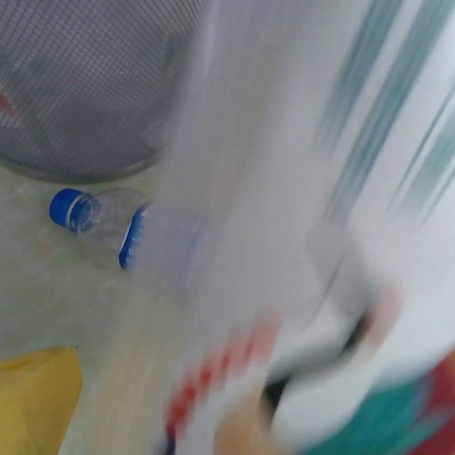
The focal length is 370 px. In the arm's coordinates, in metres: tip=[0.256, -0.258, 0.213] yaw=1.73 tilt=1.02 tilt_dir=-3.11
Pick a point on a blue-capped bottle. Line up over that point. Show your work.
Blue-capped bottle: pixel (100, 223)
Going straight down, the gripper lands at: (206, 397)
Gap right in the image ≈ -0.098 m
Gap up in the image ≈ 0.126 m
Image right, in the arm's axes = (cos(yaw), sin(yaw)) = (cos(1.73), sin(1.73)) = (-0.159, 0.987)
Image up, in the arm's axes = (-sin(yaw), cos(yaw)) = (-0.987, -0.159)
Move = gap right * image right + gap up * image up = -0.098 * (-0.159, 0.987) + 0.126 * (-0.987, -0.159) = (-0.109, -0.117) m
Target = tip + move = (0.256, -0.258) + (-0.109, -0.117) = (0.147, -0.375) m
Distance to move = sqrt((-0.109)^2 + (-0.117)^2) = 0.160 m
Lined up to begin with (within 0.02 m)? 0.160 >= 0.02, so no
